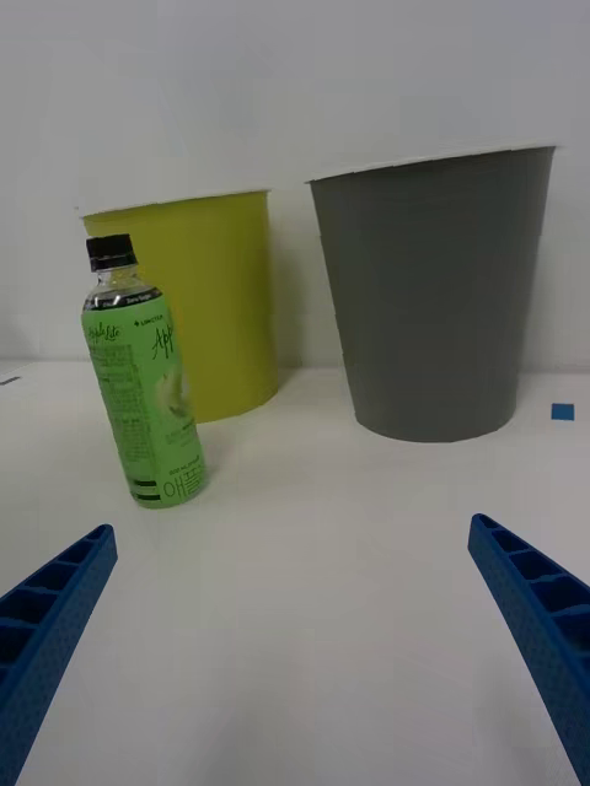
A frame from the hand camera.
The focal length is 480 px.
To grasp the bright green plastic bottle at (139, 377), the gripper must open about 61 millimeters.
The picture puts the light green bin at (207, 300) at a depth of 476 millimeters.
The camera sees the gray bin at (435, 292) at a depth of 371 millimeters.
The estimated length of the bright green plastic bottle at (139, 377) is 205 millimeters.
